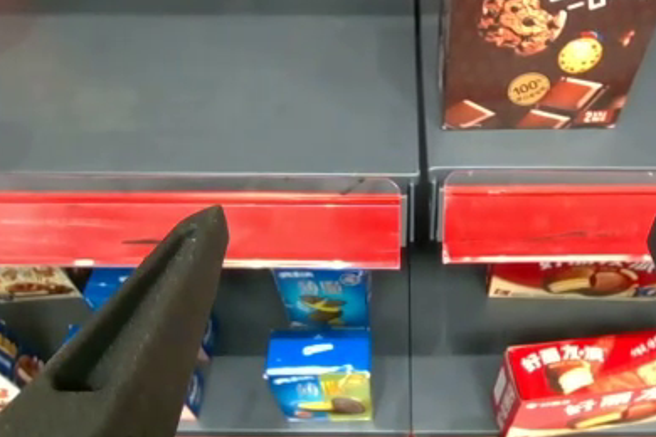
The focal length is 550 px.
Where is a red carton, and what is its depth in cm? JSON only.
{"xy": [579, 385], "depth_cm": 50.9}
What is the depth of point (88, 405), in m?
0.072
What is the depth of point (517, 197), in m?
0.265
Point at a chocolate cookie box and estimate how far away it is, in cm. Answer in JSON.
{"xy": [552, 2], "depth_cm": 23.1}
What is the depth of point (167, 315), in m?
0.090
